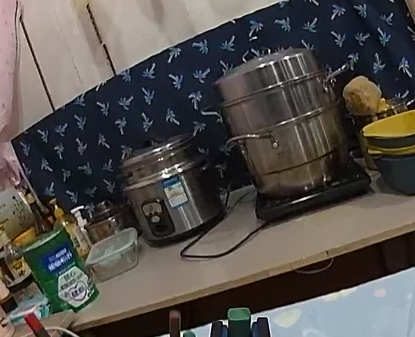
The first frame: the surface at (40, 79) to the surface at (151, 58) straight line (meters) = 0.50
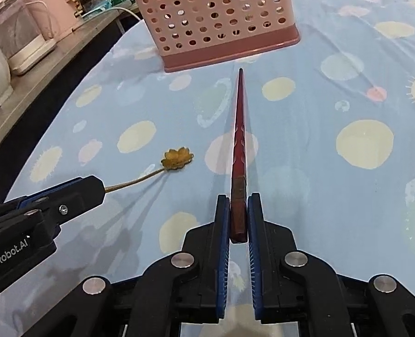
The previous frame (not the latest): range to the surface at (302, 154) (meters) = 0.87
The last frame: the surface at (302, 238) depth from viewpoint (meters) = 0.17
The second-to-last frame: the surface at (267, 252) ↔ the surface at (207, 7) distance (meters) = 0.91
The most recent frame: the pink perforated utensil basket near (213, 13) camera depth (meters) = 0.30
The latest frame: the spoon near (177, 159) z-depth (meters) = 0.24
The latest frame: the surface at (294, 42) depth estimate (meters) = 0.31
